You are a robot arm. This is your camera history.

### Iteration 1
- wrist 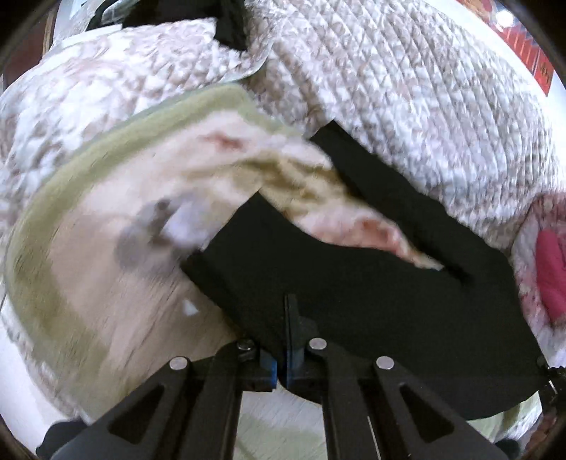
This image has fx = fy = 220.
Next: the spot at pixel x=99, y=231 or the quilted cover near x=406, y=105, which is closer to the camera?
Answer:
the spot at pixel x=99, y=231

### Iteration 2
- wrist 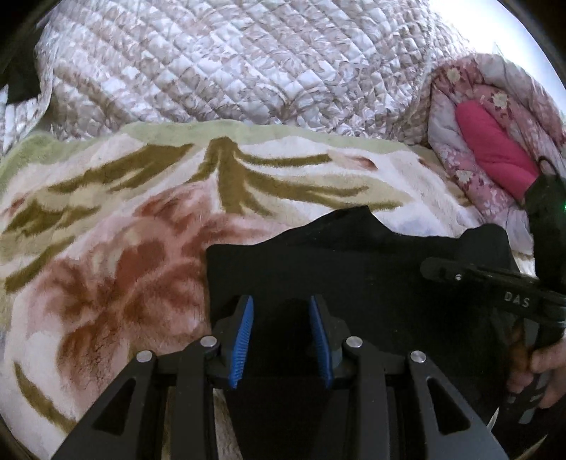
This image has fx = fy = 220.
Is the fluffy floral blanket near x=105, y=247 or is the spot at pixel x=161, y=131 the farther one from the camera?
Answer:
the spot at pixel x=161, y=131
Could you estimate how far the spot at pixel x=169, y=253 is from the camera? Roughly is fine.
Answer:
14 cm
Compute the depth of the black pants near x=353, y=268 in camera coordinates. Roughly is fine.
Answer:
15 cm
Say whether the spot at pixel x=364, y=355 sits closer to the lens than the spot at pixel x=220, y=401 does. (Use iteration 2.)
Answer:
yes
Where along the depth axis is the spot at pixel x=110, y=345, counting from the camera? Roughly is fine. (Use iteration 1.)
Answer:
10 cm
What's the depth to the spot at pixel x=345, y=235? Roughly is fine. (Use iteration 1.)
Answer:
25 cm
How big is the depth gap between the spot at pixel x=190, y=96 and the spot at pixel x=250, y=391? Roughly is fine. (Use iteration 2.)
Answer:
18 cm
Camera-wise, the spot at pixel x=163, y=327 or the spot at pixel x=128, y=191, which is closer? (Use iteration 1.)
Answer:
the spot at pixel x=163, y=327
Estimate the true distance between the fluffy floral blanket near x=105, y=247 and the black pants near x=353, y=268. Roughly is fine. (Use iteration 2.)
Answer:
20 cm
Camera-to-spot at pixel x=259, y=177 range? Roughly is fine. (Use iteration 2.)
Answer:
23 cm
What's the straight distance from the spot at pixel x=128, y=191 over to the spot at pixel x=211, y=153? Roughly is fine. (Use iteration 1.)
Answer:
11 cm
